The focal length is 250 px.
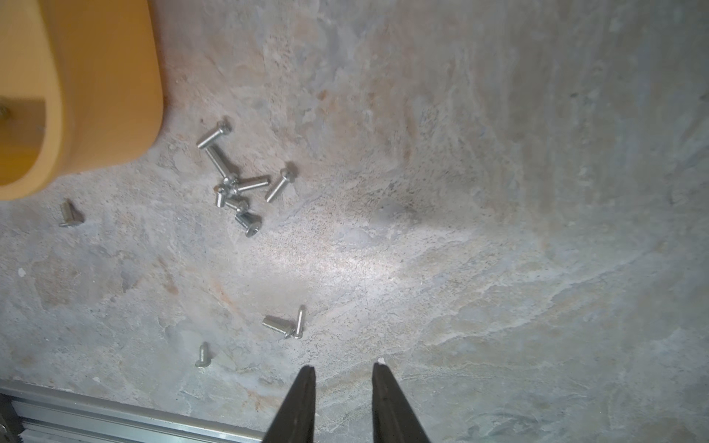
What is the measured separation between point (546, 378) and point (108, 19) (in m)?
0.31

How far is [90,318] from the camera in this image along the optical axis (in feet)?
0.72

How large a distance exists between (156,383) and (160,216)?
0.537 feet

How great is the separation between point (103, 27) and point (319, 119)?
9.6 centimetres

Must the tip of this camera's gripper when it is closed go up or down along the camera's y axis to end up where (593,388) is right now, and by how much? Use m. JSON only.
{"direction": "down", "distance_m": 0.051}

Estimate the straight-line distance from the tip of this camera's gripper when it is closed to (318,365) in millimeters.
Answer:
118

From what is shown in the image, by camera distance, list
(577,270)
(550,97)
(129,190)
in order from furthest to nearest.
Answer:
(129,190)
(577,270)
(550,97)

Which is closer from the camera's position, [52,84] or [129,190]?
[52,84]

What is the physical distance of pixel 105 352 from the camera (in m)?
0.23

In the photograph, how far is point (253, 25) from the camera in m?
0.13

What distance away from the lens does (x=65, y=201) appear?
18.2 cm

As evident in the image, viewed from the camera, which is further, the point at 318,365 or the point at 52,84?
the point at 318,365

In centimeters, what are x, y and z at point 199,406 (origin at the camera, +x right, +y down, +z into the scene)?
(-13.9, 15.4, 23.9)

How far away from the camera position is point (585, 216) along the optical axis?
14.0 cm

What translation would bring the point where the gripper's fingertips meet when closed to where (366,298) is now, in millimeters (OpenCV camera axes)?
(15, -8, 80)

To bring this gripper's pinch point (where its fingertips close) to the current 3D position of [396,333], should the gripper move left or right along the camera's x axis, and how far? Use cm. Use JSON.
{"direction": "right", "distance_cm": 3.7}

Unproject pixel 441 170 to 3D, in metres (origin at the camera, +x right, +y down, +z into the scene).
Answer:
(0.056, -0.034, 0.141)

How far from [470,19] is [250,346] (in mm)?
243

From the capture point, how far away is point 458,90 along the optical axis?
128 mm

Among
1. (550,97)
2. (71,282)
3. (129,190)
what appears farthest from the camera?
(71,282)

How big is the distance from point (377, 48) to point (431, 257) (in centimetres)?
11.4

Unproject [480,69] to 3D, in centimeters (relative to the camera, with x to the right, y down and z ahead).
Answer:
(6.8, -7.6, 12.4)

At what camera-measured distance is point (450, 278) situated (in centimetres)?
16.2

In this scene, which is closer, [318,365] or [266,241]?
[266,241]

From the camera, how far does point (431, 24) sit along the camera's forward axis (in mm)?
120

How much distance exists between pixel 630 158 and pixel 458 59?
3.97 inches

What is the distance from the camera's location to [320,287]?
0.582 ft
